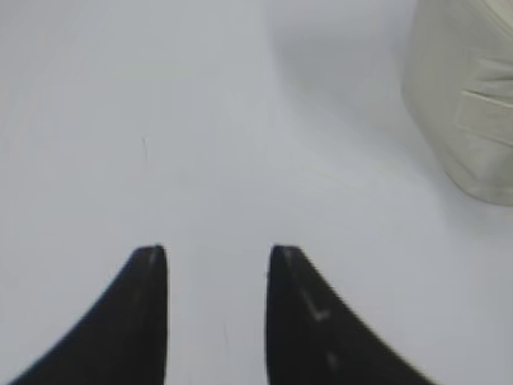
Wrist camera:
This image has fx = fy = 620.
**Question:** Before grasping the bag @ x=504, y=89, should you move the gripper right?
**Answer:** Yes

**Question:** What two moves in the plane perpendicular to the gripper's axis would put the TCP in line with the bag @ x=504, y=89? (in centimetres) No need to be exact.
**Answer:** right by 17 and down by 4

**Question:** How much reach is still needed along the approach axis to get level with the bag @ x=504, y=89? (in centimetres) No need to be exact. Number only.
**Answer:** 25

